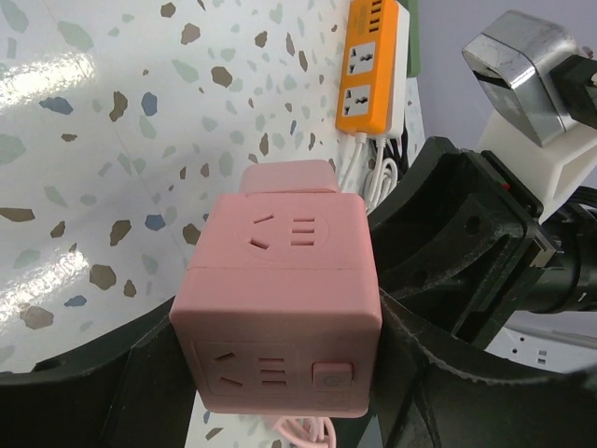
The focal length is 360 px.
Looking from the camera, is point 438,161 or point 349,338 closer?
point 349,338

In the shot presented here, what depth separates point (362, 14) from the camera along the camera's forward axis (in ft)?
1.368

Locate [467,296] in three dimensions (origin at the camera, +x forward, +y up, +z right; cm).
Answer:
(15.5, -3.0, 7.0)

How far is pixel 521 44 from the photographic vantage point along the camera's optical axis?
0.126m

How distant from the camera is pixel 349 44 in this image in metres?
0.424

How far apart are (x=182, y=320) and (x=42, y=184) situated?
0.161m

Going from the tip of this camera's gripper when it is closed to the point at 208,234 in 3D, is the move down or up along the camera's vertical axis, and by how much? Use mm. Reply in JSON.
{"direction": "up", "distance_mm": 22}

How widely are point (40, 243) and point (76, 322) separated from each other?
5.3 centimetres

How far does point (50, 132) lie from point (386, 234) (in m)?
0.197

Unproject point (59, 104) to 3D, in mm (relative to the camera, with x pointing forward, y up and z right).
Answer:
(206, 70, -140)

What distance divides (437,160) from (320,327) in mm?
115

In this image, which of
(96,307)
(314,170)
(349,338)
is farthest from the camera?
(96,307)

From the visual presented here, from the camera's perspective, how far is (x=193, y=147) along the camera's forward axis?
0.278m

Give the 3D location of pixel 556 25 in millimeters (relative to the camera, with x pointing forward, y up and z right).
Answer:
(120, 67, 84)

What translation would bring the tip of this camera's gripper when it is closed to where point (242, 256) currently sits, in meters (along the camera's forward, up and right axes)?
(-0.036, 0.015, -0.011)

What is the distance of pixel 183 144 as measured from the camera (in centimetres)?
27.1

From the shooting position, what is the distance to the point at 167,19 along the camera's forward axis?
253mm

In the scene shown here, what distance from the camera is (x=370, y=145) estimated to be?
19.58 inches

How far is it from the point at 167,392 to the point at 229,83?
260 mm

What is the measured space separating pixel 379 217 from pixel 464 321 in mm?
68

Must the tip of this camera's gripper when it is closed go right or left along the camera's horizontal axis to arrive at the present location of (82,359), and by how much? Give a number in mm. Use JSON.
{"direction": "left", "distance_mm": 37}

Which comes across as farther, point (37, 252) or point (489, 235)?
point (37, 252)

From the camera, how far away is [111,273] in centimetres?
23.7

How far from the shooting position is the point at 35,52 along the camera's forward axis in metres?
0.195

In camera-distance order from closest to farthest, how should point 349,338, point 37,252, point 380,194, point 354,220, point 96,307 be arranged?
point 349,338 < point 354,220 < point 37,252 < point 96,307 < point 380,194

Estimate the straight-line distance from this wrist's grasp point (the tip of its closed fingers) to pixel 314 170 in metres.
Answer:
0.051

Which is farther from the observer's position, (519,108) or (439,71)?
(439,71)
